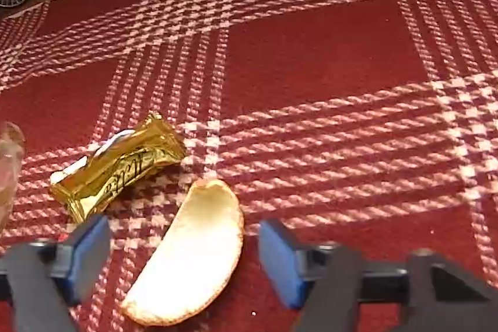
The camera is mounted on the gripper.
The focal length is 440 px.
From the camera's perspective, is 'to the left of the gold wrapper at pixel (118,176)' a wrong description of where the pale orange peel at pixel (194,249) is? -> yes
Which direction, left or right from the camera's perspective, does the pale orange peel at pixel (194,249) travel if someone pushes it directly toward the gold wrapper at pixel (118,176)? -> left
